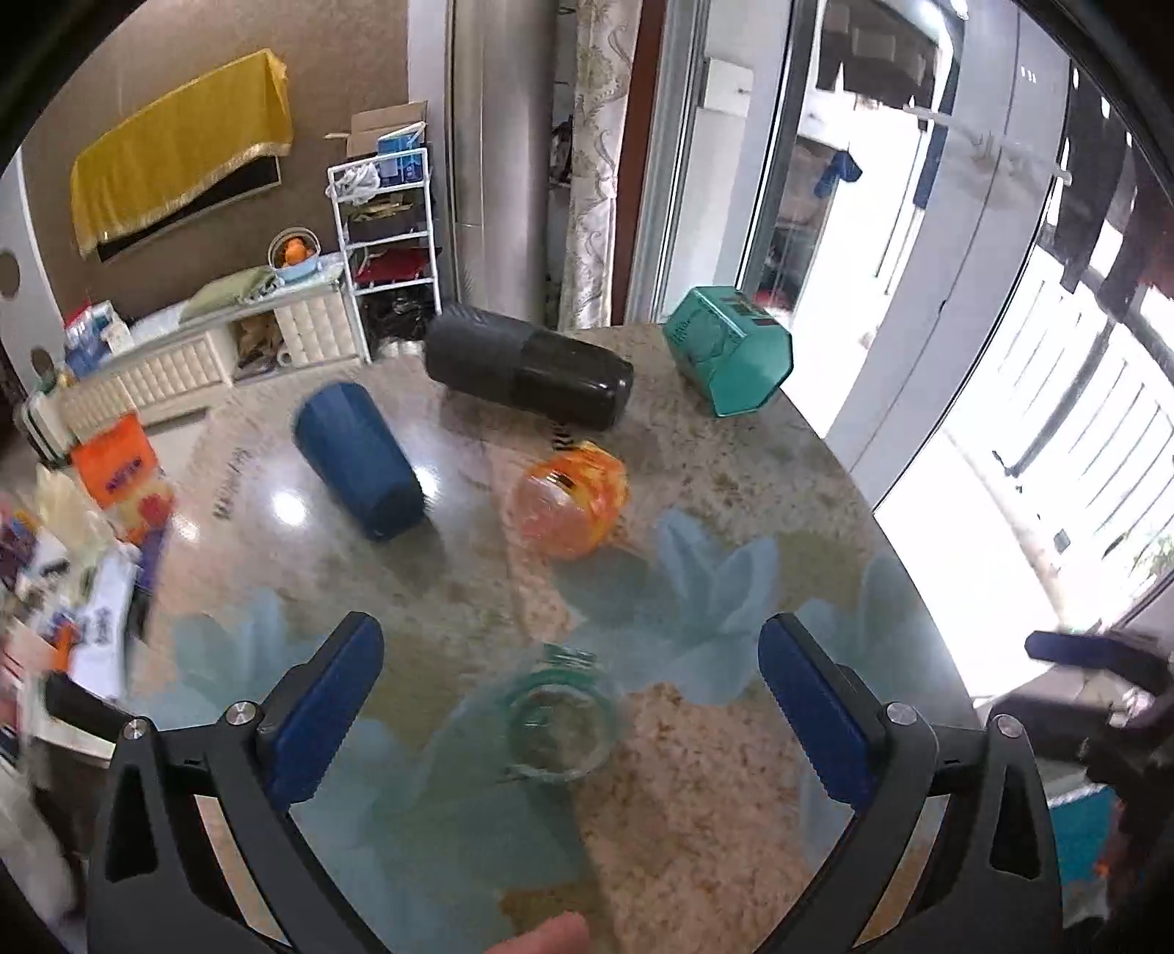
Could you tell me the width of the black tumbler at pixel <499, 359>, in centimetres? 6.9 cm
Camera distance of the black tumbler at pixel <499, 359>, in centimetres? 34.9 cm
